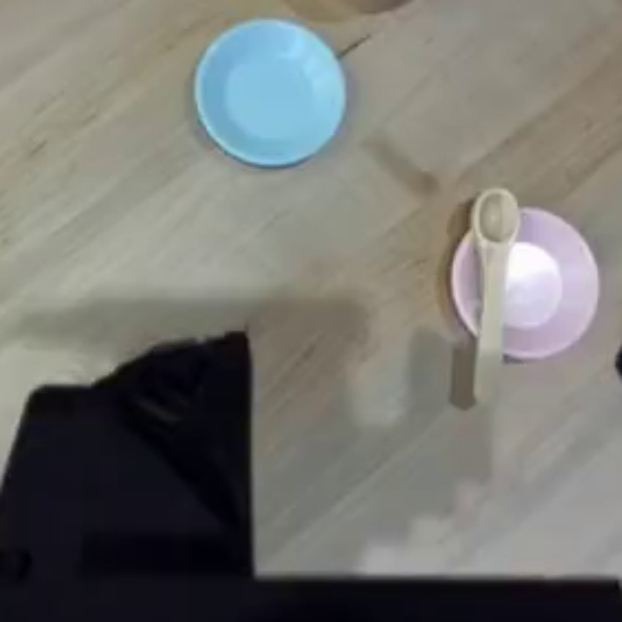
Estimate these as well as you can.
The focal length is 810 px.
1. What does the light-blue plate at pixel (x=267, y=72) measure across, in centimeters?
7.8 cm
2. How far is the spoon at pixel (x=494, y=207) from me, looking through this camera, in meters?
0.423 m
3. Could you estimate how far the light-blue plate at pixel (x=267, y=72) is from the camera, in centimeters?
43.1 cm
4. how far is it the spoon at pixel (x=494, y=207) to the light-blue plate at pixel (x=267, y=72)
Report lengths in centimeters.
13.9 cm
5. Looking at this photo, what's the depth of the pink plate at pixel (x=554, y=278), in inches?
16.9 in
